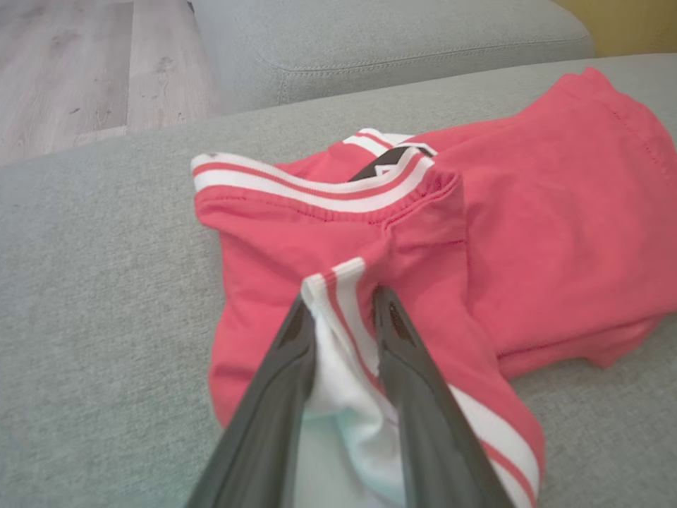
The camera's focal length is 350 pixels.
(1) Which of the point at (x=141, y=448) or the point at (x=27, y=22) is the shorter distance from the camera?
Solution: The point at (x=141, y=448)
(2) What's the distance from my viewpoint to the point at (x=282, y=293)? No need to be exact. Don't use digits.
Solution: One hundred fifteen millimetres
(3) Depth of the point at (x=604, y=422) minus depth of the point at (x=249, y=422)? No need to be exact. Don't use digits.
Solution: Fifty-one millimetres
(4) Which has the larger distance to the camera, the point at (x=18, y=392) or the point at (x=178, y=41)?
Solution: The point at (x=178, y=41)
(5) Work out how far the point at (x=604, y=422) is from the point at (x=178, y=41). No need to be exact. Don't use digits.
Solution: One thousand six hundred forty millimetres
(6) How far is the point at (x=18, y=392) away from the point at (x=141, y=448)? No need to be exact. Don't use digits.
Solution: Fifty-five millimetres
